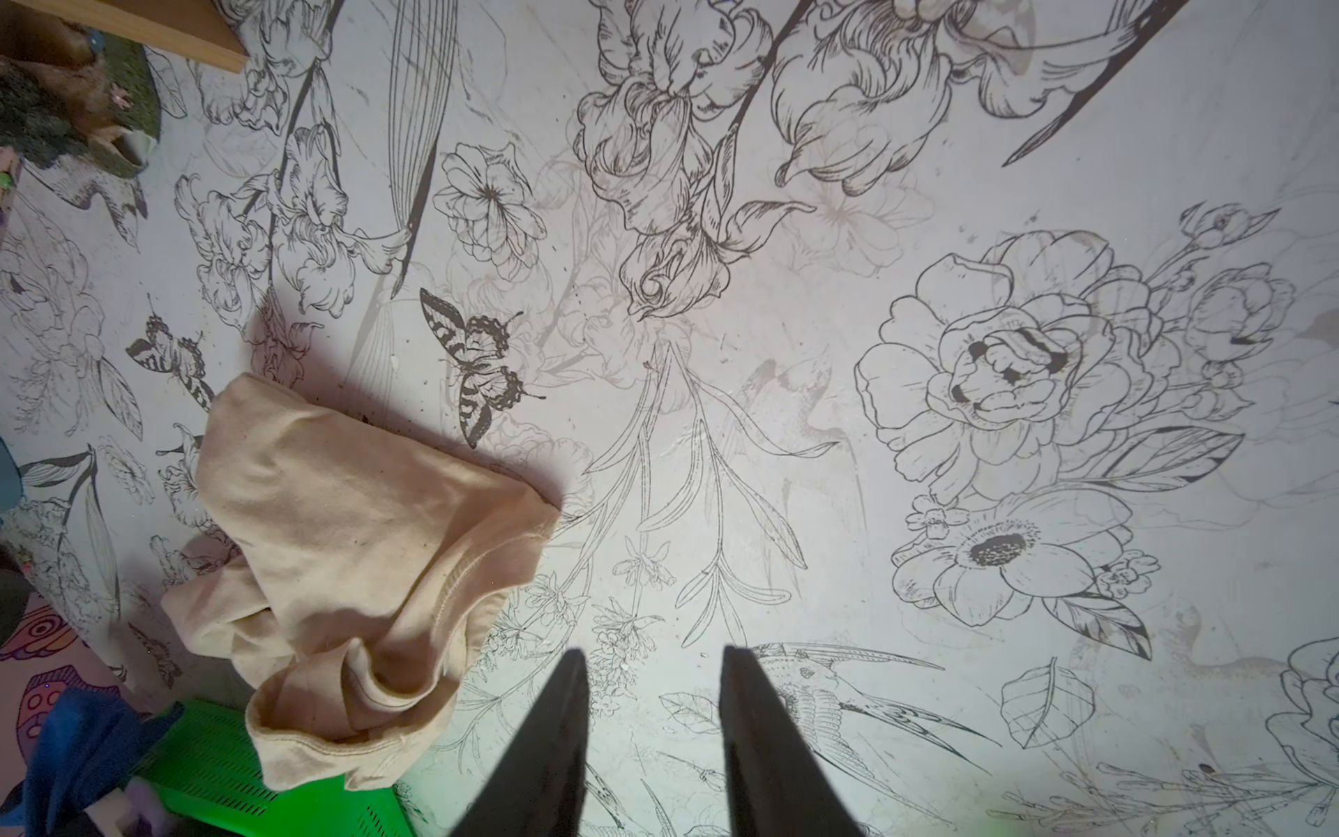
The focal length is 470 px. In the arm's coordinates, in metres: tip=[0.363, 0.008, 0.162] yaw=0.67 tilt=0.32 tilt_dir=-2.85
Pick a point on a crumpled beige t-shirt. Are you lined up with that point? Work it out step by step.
Crumpled beige t-shirt: pixel (347, 552)
Where the gripper would land: (754, 414)
Error right in the image ≈ -0.219 m
Error up in the image ≈ -0.084 m
Image right, in the arm's axes = (cos(yaw), sin(yaw)) = (cos(0.67), sin(0.67)) = (0.784, 0.621)
Image up, in the arm's axes = (-sin(yaw), cos(yaw)) = (-0.621, 0.784)
Move = error right × image right + error up × image up = -0.219 × (0.784, 0.621) + (-0.084) × (-0.621, 0.784) = (-0.120, -0.202) m
Target = tip + move = (0.363, 0.008) + (-0.120, -0.202) = (0.243, -0.194) m
Length of the move = √((-0.120)² + (-0.202)²) = 0.235 m
Lined up (within 0.02 m)? 0.235 ≥ 0.02, so no
